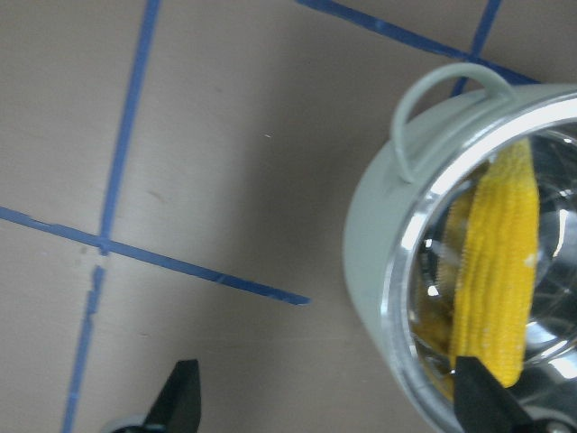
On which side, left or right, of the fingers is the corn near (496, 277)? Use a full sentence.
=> The lateral correction needed for the corn near (496, 277) is to the right.
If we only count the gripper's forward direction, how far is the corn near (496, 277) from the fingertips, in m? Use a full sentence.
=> Ignoring sideways offset, the corn near (496, 277) is ahead of the fingertips along the tool axis by 0.140 metres.
